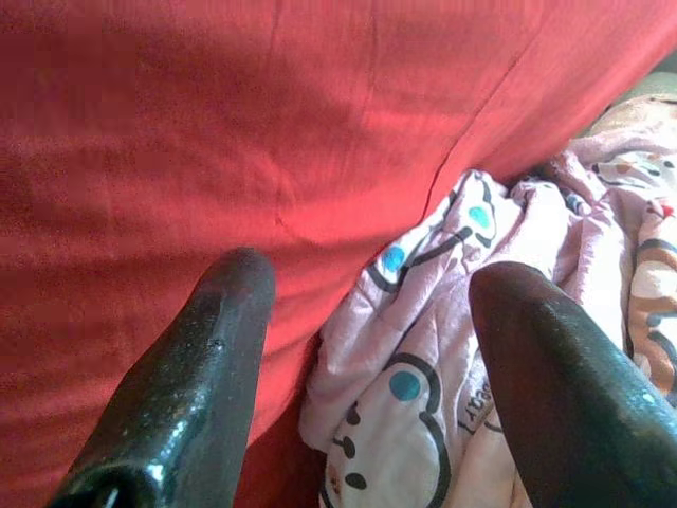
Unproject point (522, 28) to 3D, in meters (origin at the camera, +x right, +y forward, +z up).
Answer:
(0.071, 0.164, 0.088)

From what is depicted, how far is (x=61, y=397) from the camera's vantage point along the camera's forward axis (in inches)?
5.03

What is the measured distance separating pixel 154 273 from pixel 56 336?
0.028 m

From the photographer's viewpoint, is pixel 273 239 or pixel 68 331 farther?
pixel 273 239

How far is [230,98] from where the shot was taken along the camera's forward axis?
96 mm

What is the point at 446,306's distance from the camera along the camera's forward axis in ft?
1.254

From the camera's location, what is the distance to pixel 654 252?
0.407m

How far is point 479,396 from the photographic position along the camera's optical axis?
374 mm

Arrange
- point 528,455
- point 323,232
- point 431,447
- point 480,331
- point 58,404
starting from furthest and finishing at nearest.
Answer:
point 431,447 > point 323,232 > point 58,404 > point 480,331 > point 528,455

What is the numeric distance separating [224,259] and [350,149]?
0.062 m

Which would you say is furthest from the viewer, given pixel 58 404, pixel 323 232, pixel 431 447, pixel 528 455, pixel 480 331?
pixel 431 447

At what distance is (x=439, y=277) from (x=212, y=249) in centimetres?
29.6

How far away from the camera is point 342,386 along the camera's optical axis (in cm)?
40.0

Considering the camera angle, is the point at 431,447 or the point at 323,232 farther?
the point at 431,447

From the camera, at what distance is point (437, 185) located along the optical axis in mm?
248

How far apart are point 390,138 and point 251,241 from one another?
6.3cm

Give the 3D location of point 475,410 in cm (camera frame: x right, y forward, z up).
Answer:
(11.9, 37.1, -13.6)

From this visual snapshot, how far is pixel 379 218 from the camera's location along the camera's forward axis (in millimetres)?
201

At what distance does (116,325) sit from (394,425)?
0.313 meters

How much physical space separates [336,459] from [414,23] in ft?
1.343

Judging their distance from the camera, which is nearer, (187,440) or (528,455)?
(187,440)

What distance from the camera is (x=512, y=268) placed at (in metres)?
0.094

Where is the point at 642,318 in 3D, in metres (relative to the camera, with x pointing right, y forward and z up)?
(0.270, 0.376, -0.057)
